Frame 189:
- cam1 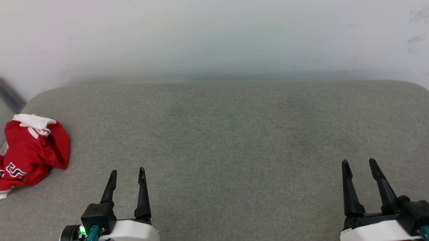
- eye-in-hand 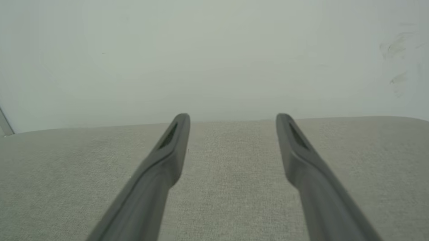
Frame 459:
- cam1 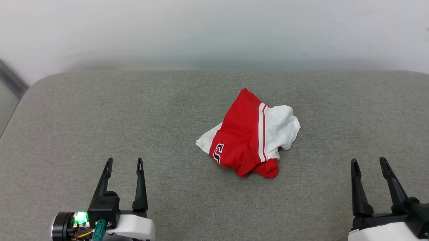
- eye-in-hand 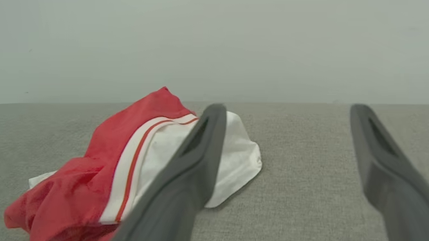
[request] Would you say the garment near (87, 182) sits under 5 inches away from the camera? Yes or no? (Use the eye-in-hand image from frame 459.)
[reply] No.
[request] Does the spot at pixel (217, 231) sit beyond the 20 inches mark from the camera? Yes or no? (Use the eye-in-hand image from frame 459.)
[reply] No.
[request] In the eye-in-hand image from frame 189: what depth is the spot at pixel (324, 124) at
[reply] About 17.2 inches.
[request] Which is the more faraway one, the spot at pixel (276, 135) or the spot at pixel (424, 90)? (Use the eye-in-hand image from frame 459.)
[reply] The spot at pixel (424, 90).
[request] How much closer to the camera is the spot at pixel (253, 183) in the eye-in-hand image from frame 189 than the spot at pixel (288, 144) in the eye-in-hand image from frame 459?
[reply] 2.4 inches.
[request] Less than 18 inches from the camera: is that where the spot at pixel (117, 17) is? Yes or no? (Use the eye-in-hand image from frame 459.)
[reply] No.
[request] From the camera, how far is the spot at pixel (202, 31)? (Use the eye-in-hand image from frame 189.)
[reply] About 23.9 inches.
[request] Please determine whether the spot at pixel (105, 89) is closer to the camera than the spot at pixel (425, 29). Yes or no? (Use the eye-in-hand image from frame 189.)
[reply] No.
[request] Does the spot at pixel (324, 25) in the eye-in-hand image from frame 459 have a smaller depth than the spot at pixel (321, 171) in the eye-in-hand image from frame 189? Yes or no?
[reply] No.
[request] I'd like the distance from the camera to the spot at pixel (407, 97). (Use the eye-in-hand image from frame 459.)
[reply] About 22.9 inches.
